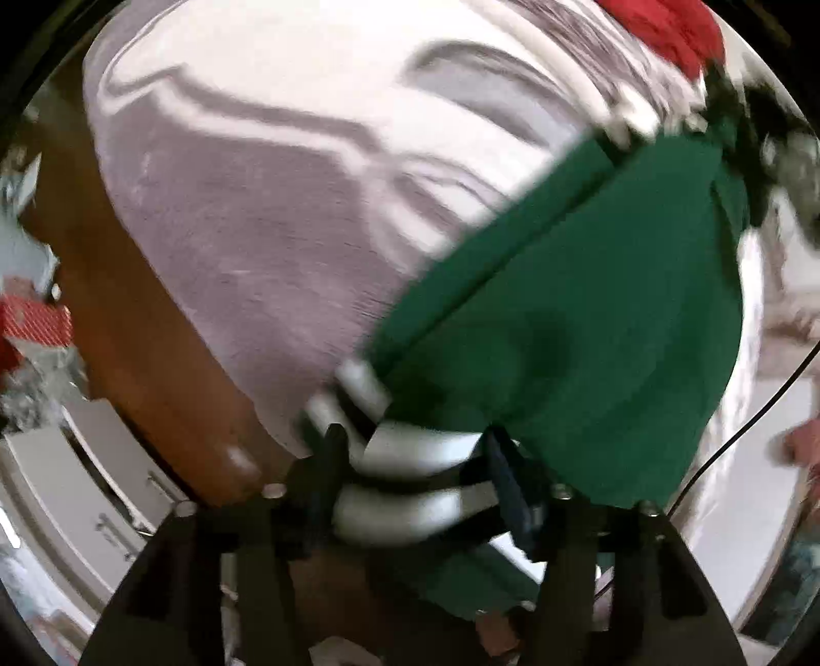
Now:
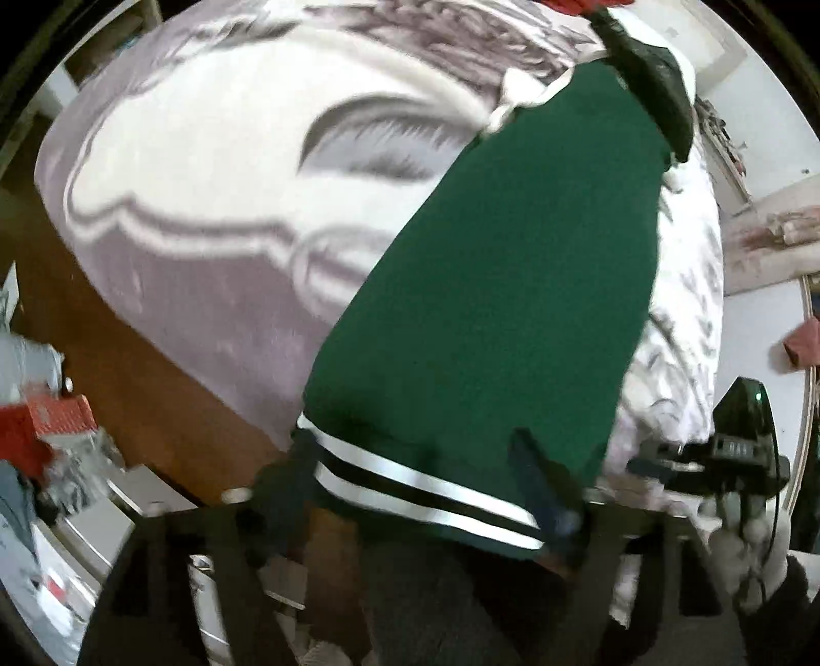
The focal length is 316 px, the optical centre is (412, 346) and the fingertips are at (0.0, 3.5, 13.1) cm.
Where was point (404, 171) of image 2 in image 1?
[521, 131]
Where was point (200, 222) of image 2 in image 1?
[253, 100]
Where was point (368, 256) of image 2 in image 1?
[466, 204]
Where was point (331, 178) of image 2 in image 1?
[437, 103]
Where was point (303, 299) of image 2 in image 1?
[368, 225]
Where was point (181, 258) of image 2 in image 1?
[215, 136]
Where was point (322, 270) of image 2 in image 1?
[402, 199]
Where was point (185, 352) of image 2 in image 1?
[177, 266]
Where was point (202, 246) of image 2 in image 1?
[248, 127]
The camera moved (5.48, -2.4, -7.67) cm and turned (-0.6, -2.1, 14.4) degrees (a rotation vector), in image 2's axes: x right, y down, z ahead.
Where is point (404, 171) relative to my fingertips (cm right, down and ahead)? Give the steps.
Match in image 1: (521, 131)
Lens distortion: too large to triangulate
Depth by eye ≈ 26.7 cm
Right of the camera ≈ -0.8 cm
Down from the camera ≈ -16.6 cm
From the fingertips = (right, down, depth) - fingertips = (-0.8, -16.6, 26.7) - (0.0, 3.5, 13.1) = (-0.8, -20.1, 13.6) cm
Would closing now pinch that exact spot? no
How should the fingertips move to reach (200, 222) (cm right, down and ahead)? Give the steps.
Match in image 1: (253, 100)
Lens distortion: too large to triangulate
Depth by eye ≈ 22.9 cm
Right of the camera ≈ -19.8 cm
Down from the camera ≈ -11.7 cm
From the fingertips = (right, down, depth) - fingertips = (-19.8, -11.7, 22.9) - (0.0, 3.5, 13.1) = (-19.8, -15.2, 9.8) cm
Would closing now pinch that exact spot? no
